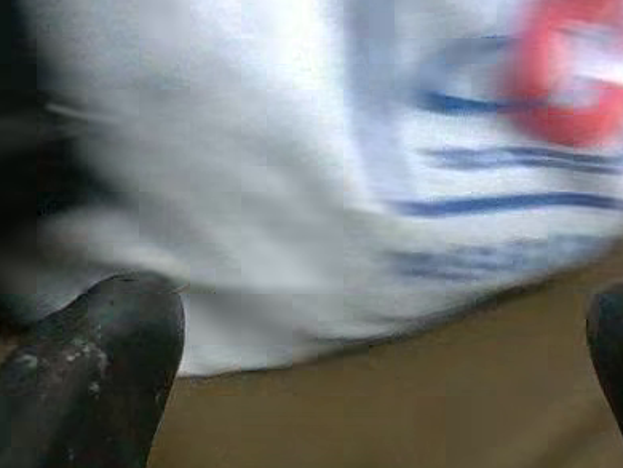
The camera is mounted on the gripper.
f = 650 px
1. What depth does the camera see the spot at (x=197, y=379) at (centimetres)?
The spot at (x=197, y=379) sits about 22.8 centimetres away.
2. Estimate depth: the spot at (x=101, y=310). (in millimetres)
Estimated at 81 millimetres.
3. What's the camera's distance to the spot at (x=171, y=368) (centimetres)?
Roughly 9.9 centimetres.
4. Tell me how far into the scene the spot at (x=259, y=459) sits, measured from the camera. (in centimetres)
Around 19.5 centimetres.
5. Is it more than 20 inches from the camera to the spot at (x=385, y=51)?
no
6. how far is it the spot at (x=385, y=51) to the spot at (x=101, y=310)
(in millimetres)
I get 154 millimetres.
